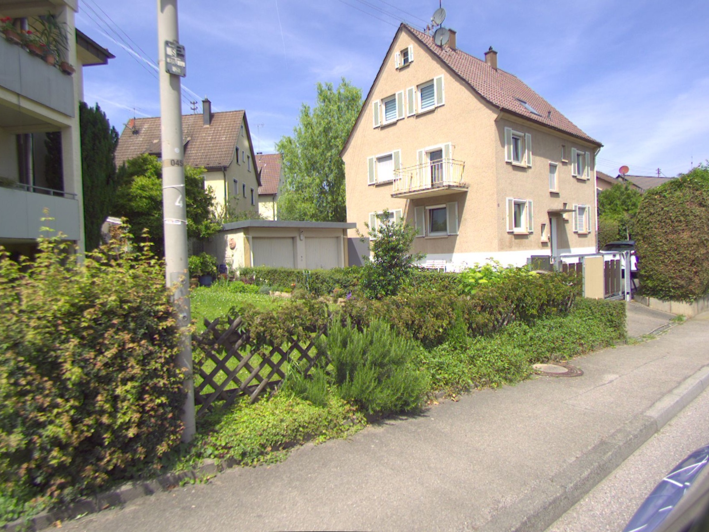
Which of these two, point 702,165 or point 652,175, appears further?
point 652,175

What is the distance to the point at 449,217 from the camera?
1910 cm

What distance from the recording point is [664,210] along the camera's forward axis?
41.5ft

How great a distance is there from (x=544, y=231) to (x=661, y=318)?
9347mm

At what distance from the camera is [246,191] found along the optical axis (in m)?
37.4

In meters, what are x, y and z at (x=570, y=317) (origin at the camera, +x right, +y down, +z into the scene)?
(3.66, 0.85, 7.79)

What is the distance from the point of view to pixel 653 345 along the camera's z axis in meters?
8.24

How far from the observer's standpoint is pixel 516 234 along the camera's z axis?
1856 centimetres

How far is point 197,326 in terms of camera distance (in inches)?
302

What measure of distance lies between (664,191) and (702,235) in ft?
4.65

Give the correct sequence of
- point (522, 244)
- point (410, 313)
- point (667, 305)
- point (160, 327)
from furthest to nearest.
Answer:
point (522, 244), point (667, 305), point (160, 327), point (410, 313)

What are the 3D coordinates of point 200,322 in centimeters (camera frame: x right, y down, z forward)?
(-292, 102, 812)

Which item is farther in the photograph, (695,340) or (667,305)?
(667,305)

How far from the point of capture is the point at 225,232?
17622mm

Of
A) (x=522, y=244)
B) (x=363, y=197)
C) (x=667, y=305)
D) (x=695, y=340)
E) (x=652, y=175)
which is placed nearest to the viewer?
(x=695, y=340)

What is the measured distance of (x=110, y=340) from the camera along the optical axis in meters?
6.78

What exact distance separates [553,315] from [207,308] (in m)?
7.39

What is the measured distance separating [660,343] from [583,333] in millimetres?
2183

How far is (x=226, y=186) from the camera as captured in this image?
32.1 m

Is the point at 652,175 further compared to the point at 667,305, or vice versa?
the point at 652,175

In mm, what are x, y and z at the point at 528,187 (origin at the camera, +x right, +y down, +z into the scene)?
(7395, -3228, 19299)

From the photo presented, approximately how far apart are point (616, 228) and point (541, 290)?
23.7 metres

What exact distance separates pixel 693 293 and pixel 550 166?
965 cm
